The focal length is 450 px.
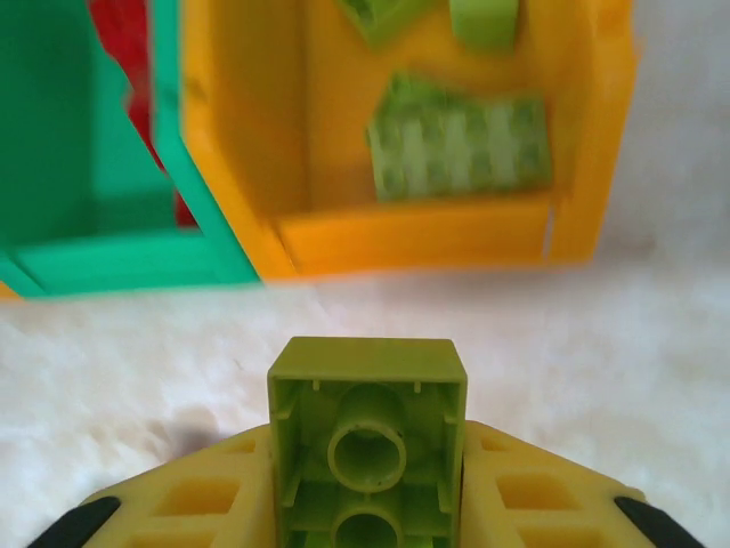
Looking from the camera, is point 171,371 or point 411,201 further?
point 171,371

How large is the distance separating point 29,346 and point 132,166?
119 millimetres

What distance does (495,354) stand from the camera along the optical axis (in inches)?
7.27

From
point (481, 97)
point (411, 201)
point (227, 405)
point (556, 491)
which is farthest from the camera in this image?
point (227, 405)

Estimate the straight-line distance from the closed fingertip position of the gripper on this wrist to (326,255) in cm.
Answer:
8.5

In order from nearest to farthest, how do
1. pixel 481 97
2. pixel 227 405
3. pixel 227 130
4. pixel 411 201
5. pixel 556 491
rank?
pixel 556 491 < pixel 227 130 < pixel 411 201 < pixel 481 97 < pixel 227 405

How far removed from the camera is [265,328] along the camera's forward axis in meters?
0.211

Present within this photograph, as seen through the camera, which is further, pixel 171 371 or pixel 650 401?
pixel 171 371

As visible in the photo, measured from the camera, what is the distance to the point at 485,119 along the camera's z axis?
0.527ft

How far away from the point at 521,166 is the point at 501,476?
11.7cm

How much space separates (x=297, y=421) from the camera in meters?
0.078

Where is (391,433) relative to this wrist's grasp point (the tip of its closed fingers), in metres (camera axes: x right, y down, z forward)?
(0.004, -0.011, -0.023)

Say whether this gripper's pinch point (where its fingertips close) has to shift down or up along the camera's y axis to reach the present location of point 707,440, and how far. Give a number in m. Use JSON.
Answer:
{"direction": "down", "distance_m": 0.024}

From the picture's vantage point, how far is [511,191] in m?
0.159

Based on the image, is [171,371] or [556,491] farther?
[171,371]

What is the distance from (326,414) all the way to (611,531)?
0.147 ft

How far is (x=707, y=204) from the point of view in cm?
16.7

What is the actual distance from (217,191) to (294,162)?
58 mm

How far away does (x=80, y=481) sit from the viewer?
23.5 cm

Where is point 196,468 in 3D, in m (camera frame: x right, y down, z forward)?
(-0.027, 0.030, 0.071)

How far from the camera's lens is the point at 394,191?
0.166 m

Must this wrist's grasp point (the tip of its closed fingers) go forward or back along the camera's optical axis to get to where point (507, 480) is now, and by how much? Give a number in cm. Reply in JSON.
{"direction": "back", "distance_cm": 2.5}

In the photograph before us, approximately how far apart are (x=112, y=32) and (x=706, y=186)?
0.879 feet

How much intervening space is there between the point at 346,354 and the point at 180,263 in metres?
0.122

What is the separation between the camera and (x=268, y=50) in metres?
0.175

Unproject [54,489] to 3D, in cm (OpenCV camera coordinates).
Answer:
(-16.7, 11.3, 23.9)

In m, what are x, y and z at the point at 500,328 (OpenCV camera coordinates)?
(0.056, 0.020, 0.185)
